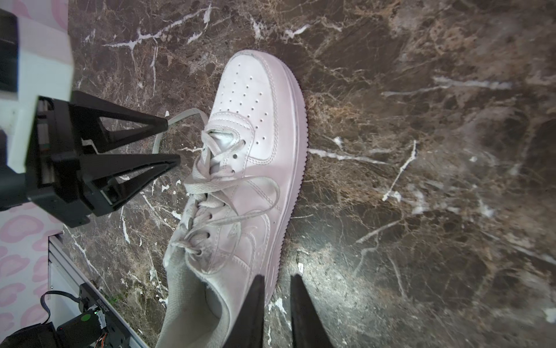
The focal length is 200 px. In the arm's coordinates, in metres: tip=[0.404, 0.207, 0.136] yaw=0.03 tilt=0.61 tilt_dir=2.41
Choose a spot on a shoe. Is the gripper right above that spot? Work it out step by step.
Shoe: pixel (242, 184)
Going straight down, the gripper lands at: (328, 218)
Gap right in the picture ≈ -0.059 m
Gap up in the picture ≈ 0.038 m
Picture right, in the arm's axes = (cos(yaw), sin(yaw)) = (cos(0.03), sin(0.03)) = (1.000, 0.030)
Picture up, in the arm's axes = (-sin(yaw), cos(yaw)) = (-0.030, 1.000)
Move = gap right × picture right + gap up × picture up = -0.059 × (1.000, 0.030) + 0.038 × (-0.030, 1.000) = (-0.060, 0.036) m
Goal = tip + move = (0.404, 0.207) + (-0.060, 0.036) = (0.344, 0.243) m
Distance to move = √((-0.060)² + 0.036²) = 0.070 m
Lined up (within 0.02 m)? 0.070 ≥ 0.02, so no
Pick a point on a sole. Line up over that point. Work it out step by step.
Sole: pixel (302, 138)
Going straight down, the gripper lands at: (328, 218)
Gap right in the picture ≈ -0.022 m
Gap up in the picture ≈ 0.078 m
Picture right, in the arm's axes = (cos(yaw), sin(yaw)) = (cos(0.03), sin(0.03)) = (1.000, 0.030)
Picture up, in the arm's axes = (-sin(yaw), cos(yaw)) = (-0.030, 1.000)
Move = gap right × picture right + gap up × picture up = -0.022 × (1.000, 0.030) + 0.078 × (-0.030, 1.000) = (-0.024, 0.077) m
Goal = tip + move = (0.404, 0.207) + (-0.024, 0.077) = (0.380, 0.284) m
Distance to move = √((-0.024)² + 0.077²) = 0.081 m
Lined up before moving (within 0.02 m)? 0.081 ≥ 0.02, so no
